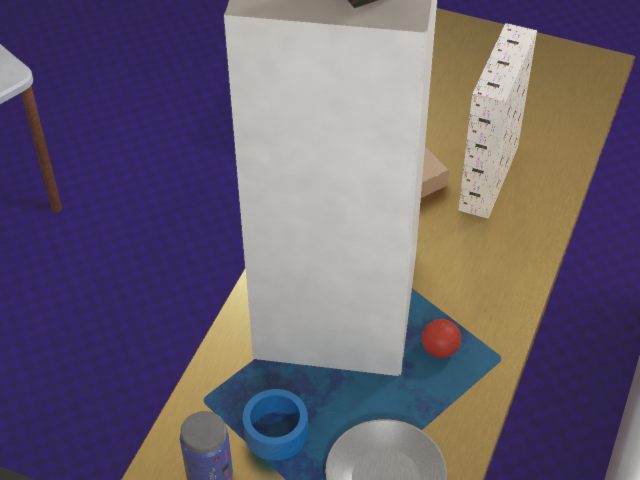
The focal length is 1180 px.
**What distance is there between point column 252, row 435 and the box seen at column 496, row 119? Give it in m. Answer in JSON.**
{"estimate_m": 0.65}

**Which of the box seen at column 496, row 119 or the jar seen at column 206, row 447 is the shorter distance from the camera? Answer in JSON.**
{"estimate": "jar"}

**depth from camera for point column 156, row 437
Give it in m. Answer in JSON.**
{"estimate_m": 1.83}

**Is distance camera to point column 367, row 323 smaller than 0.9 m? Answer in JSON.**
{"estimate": false}

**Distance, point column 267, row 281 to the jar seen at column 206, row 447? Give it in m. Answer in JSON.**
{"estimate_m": 0.26}

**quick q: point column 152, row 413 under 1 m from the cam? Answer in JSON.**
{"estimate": false}

